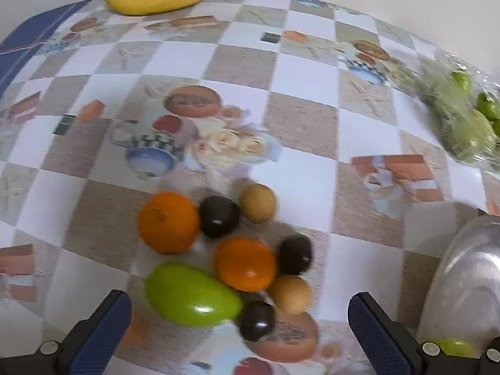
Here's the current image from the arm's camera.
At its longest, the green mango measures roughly 54 mm.
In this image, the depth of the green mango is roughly 136 mm.
